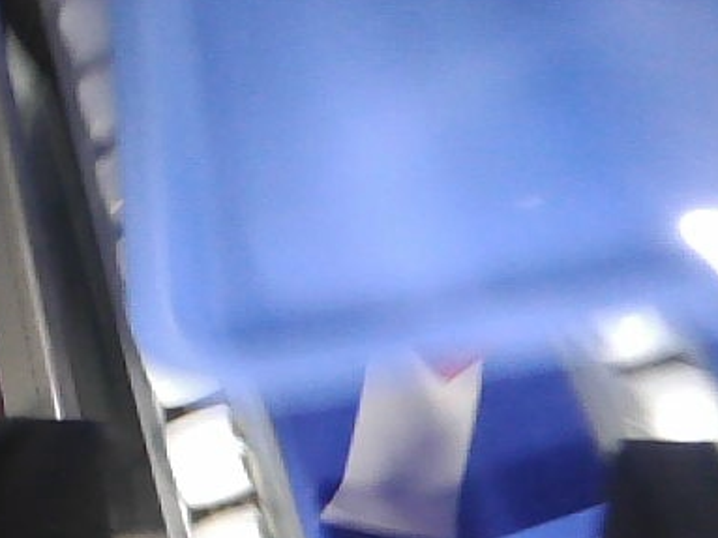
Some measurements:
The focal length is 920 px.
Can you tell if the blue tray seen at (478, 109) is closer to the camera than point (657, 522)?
Nope.
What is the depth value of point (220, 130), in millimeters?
Point (220, 130) sits about 336 mm away.
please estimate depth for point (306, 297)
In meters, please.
Around 0.307 m.
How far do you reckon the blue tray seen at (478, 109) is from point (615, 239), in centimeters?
Around 7.1 cm.
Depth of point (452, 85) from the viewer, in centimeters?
34.7 cm, roughly.
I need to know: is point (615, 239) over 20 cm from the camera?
Yep.
